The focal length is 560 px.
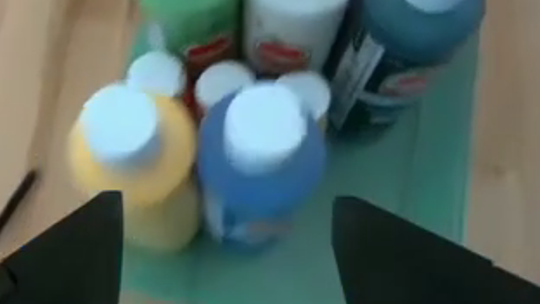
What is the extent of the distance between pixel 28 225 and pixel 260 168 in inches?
7.91

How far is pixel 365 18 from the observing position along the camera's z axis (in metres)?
0.246

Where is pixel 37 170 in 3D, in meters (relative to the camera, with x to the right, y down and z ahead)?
(-0.149, 0.012, 0.341)

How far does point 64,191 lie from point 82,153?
0.145 metres

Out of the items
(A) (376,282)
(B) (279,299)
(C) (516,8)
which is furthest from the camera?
(C) (516,8)

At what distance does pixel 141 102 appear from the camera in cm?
18.8

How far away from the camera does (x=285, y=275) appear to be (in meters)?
0.338

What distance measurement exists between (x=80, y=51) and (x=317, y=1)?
19.9 cm

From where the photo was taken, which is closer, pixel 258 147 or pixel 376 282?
pixel 376 282

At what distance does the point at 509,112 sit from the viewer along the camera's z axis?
0.381 meters

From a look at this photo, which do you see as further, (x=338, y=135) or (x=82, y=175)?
(x=338, y=135)

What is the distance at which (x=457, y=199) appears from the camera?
0.361 m

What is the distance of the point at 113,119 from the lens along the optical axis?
18.5cm

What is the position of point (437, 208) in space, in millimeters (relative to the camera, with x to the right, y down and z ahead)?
(97, 33, 358)

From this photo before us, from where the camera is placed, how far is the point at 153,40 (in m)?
0.270

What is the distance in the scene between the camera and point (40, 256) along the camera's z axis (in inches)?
2.92

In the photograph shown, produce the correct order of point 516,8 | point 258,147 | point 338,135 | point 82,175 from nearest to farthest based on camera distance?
point 258,147 < point 82,175 < point 338,135 < point 516,8

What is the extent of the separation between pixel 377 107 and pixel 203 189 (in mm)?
118

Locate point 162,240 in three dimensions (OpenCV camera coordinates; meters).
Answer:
(-0.060, 0.049, 0.303)

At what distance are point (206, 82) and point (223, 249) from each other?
11.9 cm

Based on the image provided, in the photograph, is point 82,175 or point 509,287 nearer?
point 509,287

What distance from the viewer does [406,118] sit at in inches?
14.71

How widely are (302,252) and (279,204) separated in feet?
0.447
